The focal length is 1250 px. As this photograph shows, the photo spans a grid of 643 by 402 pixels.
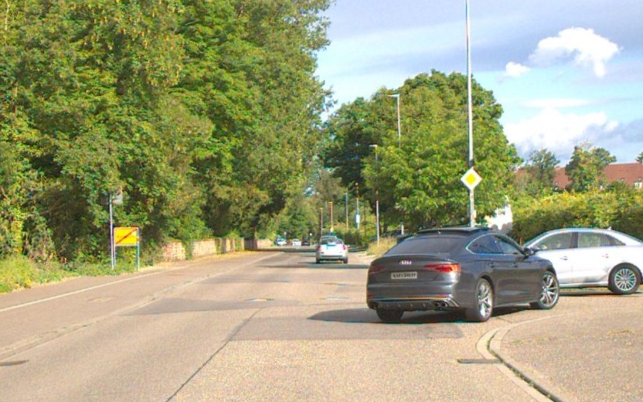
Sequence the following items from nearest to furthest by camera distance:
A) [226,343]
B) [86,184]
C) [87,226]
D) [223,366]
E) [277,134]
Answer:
[223,366] → [226,343] → [86,184] → [87,226] → [277,134]

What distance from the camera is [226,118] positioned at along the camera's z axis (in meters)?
69.5

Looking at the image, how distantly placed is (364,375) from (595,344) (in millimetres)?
3755

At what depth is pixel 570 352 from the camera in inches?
586

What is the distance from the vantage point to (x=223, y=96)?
67829mm

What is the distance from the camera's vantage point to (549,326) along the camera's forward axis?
17.7m

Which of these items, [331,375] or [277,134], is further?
[277,134]

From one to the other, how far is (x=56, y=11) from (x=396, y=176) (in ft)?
49.7

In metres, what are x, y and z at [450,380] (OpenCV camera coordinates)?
(1.33, 1.77, 12.81)

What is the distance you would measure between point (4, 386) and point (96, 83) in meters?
38.4

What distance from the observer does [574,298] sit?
23.9m

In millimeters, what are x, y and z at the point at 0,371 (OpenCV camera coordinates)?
(-4091, 2071, 15944)

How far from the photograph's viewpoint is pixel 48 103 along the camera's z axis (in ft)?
154

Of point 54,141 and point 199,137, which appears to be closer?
point 54,141

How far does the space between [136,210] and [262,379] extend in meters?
42.6

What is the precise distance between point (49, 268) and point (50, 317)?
18.7 meters

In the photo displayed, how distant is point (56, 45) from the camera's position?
168 ft

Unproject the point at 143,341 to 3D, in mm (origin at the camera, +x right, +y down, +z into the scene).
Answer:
(-2665, 2005, 18713)

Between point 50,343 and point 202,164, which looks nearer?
point 50,343

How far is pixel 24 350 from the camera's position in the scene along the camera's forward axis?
61.1ft

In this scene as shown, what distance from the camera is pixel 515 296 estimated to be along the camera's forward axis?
799 inches

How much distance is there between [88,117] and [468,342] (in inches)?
1296

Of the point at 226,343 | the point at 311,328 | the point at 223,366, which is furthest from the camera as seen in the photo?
the point at 311,328
